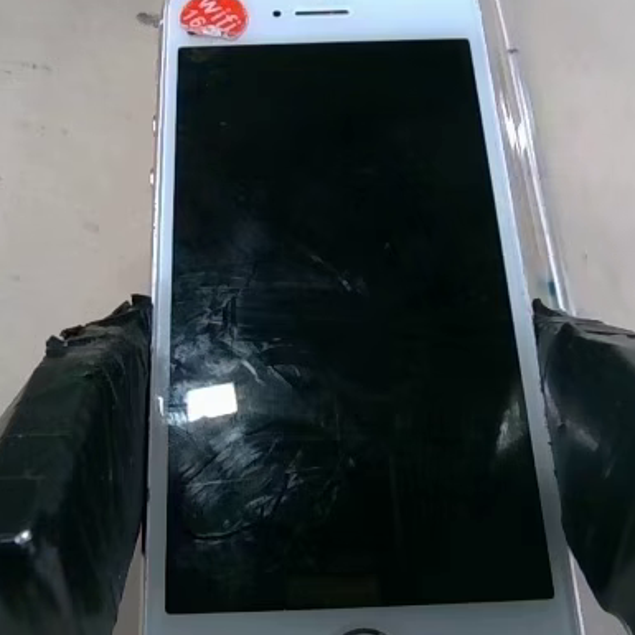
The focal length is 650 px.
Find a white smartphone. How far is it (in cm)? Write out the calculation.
Pixel: (355, 497)
Opposite edges: (154, 323), (530, 323)
Apparent size = 530 − 154 = 376 px
Physical size ≈ 5.4 cm
Depth = focal length × physical size / apparent size = 650 × 5.4 / 376 = 9.3 cm
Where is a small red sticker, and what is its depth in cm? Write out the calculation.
Pixel: (211, 14)
Opposite edges: (180, 15), (246, 15)
Apparent size = 246 − 180 = 66 px
Physical size ≈ 1.2 cm
Depth = focal length × physical size / apparent size = 650 × 1.2 / 66 = 11.8 cm
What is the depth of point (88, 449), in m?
0.065
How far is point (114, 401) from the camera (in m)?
0.074
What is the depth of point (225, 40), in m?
0.113
